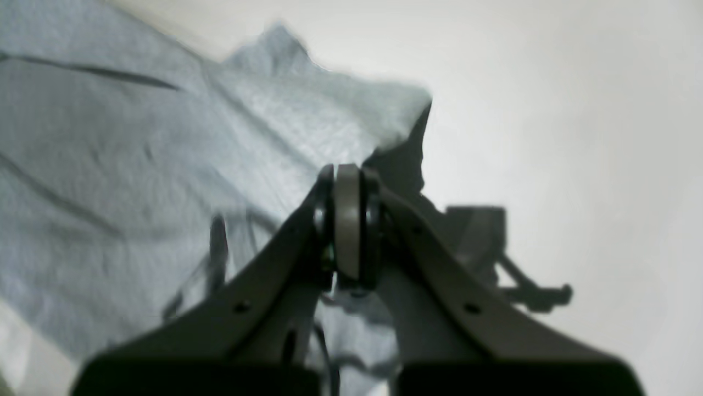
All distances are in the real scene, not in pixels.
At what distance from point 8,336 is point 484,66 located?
18.24 inches

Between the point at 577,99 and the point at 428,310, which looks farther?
the point at 577,99

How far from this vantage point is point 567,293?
0.21 metres

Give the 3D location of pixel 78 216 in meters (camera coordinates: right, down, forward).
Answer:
(-0.211, 0.014, 0.230)

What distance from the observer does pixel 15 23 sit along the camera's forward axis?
0.835 feet

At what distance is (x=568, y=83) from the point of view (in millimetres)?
207

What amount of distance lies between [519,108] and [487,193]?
0.06 meters

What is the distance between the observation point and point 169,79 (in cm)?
22.0

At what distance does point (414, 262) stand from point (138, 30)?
0.29m

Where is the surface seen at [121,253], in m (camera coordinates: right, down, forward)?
(-0.174, 0.042, 0.225)

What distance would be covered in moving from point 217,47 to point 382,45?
131mm

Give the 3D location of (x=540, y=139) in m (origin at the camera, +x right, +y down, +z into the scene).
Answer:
(0.131, -0.041, 0.208)

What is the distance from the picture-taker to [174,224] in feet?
0.72

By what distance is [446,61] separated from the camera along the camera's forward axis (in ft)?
0.71

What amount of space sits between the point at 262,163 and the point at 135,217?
0.11 meters

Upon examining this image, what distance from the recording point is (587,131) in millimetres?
205

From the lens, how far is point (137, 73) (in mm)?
225

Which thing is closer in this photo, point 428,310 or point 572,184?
point 428,310

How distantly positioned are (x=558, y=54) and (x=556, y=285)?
16.0 cm

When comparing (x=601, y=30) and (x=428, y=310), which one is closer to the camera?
(x=428, y=310)

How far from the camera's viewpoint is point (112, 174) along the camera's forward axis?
228mm
